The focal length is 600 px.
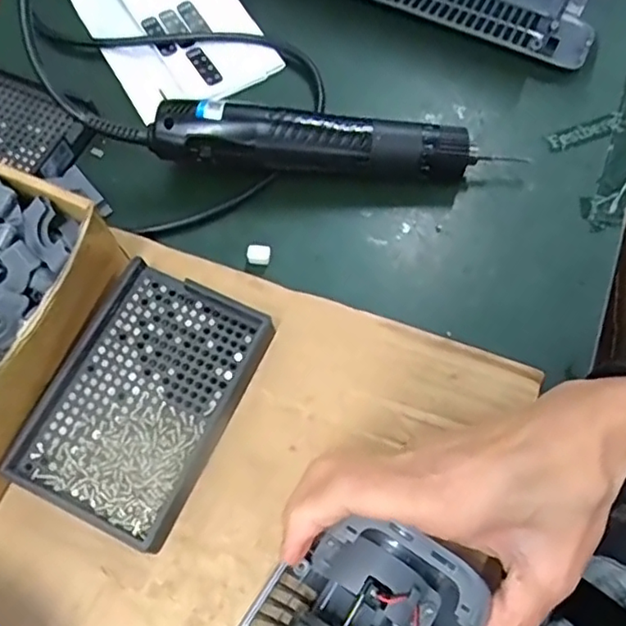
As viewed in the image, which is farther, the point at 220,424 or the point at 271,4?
the point at 271,4

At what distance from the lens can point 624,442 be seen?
24.8 cm

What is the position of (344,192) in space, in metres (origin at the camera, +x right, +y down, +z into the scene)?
(0.020, -0.078, 0.387)

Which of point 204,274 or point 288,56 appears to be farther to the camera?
point 288,56

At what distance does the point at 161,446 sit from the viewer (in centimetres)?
31.3

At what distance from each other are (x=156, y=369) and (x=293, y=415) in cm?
8.1

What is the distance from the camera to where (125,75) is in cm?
43.3

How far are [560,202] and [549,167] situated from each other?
0.03 m

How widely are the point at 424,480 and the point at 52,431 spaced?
0.20m

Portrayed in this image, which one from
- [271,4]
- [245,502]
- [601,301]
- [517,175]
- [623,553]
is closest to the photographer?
[245,502]

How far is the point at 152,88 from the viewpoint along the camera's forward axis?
1.406ft

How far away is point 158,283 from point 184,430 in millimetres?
89

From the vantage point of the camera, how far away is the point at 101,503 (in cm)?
30.2

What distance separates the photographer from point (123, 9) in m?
0.45

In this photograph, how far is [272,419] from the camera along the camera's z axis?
1.107ft

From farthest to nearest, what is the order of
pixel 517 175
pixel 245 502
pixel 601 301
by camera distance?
pixel 517 175
pixel 601 301
pixel 245 502

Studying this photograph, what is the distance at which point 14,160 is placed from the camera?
389mm

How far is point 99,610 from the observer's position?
29.8 cm

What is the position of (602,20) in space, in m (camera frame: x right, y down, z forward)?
(0.214, -0.216, 0.443)

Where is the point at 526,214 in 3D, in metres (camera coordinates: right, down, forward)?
(0.140, -0.065, 0.392)

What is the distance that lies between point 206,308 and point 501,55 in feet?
0.94

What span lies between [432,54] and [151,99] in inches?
8.19
